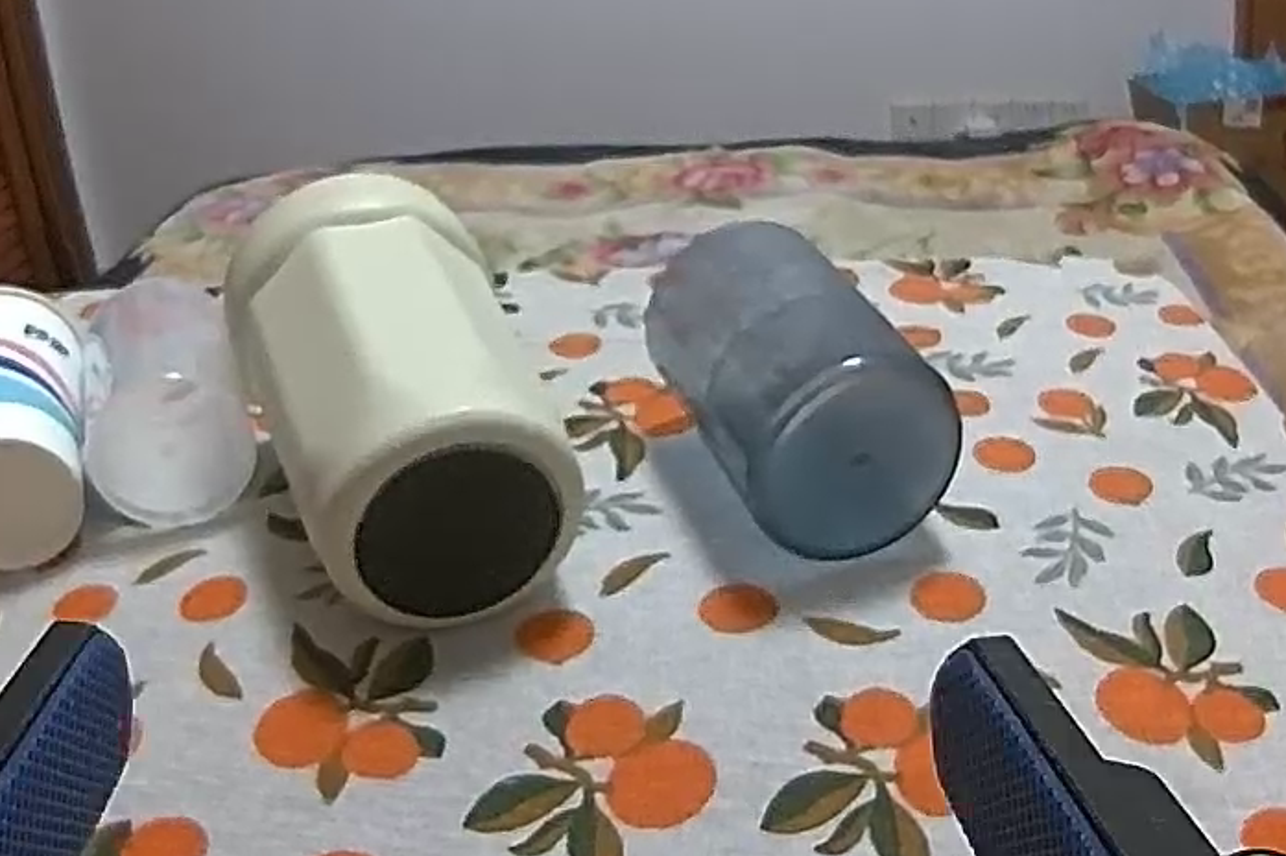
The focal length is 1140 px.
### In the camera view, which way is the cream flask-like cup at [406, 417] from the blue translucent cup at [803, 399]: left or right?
left

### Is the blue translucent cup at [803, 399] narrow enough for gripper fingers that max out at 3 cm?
no

